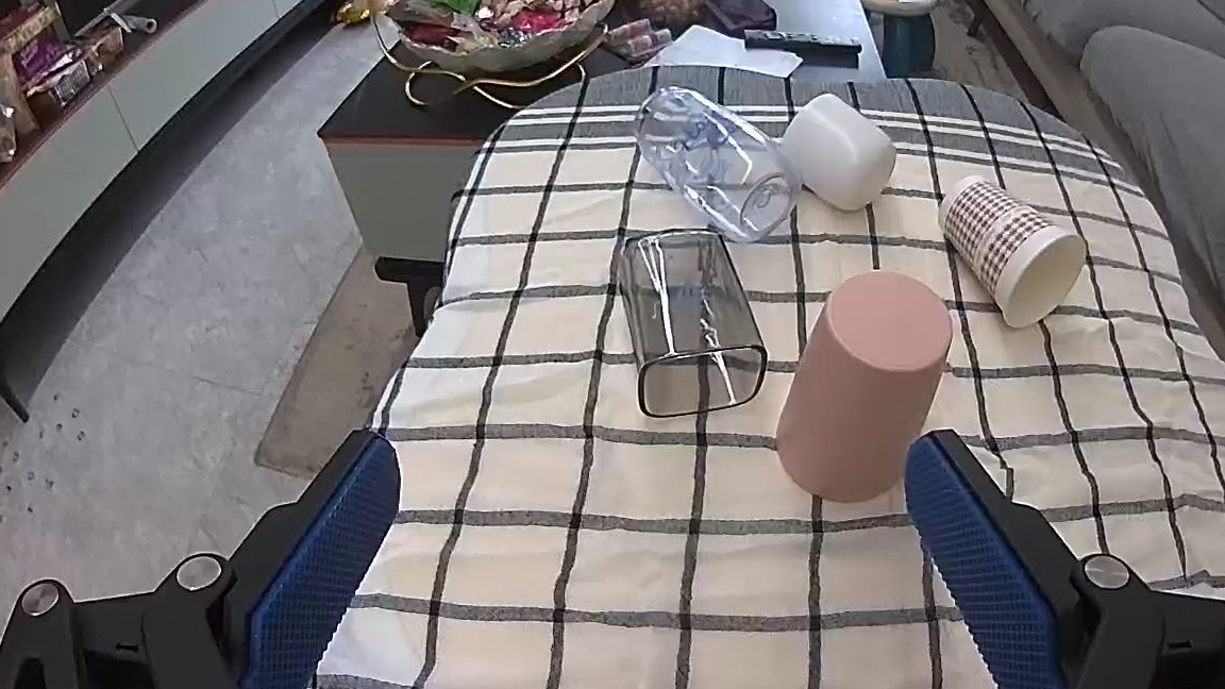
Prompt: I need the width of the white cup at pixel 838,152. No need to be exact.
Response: 8 centimetres

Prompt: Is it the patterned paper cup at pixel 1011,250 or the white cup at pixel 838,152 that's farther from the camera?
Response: The white cup

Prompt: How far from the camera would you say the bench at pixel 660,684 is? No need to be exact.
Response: 25 centimetres

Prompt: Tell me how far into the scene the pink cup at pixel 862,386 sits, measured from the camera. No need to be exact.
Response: 25 centimetres

